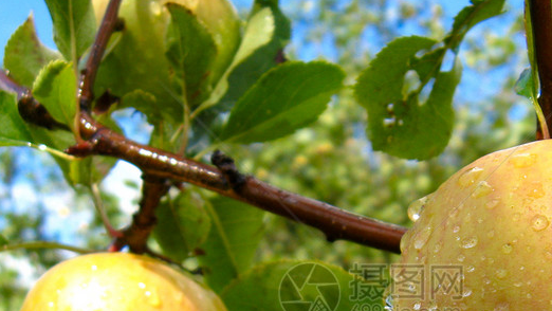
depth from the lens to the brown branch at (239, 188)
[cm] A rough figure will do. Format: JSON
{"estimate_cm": 26}
